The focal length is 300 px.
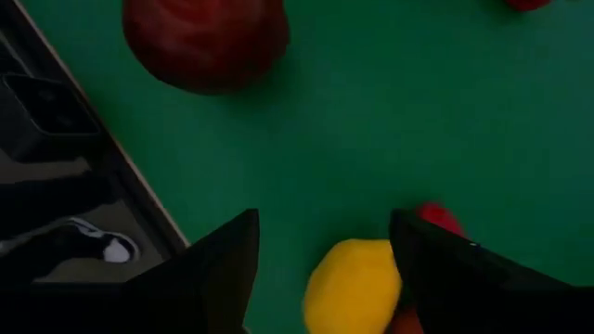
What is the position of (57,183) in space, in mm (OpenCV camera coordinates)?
(-169, 10, 207)

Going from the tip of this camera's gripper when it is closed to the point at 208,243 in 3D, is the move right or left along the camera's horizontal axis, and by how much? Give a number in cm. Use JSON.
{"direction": "left", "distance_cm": 3.3}

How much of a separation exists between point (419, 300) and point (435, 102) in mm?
144

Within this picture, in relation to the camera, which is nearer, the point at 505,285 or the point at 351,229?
the point at 505,285

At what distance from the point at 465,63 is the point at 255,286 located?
0.668 feet

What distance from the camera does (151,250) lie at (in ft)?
0.704

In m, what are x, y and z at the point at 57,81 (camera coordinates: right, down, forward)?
(-0.157, -0.057, 0.193)

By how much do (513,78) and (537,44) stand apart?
0.025m

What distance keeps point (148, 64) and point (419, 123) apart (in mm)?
158

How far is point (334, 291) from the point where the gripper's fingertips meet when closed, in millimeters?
74

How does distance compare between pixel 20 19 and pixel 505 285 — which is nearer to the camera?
pixel 505 285

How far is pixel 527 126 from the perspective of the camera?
19.1 cm

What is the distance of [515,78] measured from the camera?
0.189 m

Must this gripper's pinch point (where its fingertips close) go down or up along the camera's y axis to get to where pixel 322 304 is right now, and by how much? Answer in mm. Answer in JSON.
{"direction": "down", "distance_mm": 57}

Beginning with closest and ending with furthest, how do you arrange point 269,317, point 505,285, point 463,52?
point 505,285 < point 463,52 < point 269,317

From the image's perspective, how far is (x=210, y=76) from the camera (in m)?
0.131

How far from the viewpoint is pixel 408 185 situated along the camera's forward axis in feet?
0.653

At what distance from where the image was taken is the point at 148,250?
0.215 m

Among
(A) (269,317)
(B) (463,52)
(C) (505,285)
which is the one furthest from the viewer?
(A) (269,317)

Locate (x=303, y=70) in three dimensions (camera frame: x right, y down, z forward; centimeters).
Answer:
(0.2, -6.4, 19.7)

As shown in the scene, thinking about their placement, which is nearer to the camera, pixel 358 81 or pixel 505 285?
pixel 505 285

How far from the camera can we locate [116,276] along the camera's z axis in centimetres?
21.8

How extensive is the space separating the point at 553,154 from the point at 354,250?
0.145 meters

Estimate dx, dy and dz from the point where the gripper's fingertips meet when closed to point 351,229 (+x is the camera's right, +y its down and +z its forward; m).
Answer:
(0.024, 0.023, 0.095)

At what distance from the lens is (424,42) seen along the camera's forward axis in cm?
19.1

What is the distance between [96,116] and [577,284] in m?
0.345

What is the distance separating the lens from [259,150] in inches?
8.02
